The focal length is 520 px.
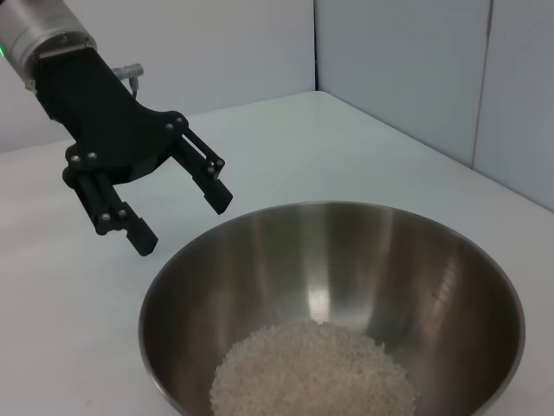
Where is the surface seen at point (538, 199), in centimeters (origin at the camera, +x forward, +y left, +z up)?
(55.7, -26.9, 1.0)

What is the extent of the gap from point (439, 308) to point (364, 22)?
524 mm

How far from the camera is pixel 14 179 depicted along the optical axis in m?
0.696

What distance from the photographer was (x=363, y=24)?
2.518ft

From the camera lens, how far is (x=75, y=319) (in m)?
0.444

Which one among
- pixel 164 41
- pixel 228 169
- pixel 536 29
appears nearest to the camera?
pixel 536 29

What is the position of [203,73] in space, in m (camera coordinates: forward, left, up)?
(0.855, 0.128, 0.221)

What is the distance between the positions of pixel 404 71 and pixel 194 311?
486 millimetres

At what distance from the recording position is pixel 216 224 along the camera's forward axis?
0.567m

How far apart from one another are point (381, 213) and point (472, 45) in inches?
11.53

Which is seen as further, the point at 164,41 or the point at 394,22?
the point at 164,41

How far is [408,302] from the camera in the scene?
1.245 ft

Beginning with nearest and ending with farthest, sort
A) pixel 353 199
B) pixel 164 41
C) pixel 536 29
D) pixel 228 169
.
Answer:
1. pixel 536 29
2. pixel 353 199
3. pixel 228 169
4. pixel 164 41

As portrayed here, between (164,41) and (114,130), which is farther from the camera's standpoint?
(164,41)

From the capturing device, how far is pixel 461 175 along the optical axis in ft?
2.064

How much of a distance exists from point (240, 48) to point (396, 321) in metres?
0.608

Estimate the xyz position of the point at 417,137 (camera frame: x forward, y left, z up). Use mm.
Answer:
(726, -186, 99)

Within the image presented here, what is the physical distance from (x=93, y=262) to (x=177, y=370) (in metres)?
0.237

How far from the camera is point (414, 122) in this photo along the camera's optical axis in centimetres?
72.4

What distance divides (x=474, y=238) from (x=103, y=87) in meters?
0.362

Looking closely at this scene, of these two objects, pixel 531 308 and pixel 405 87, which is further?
pixel 405 87

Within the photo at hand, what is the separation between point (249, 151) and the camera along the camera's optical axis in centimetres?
73.5

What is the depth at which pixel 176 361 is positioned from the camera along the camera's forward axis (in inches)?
12.68
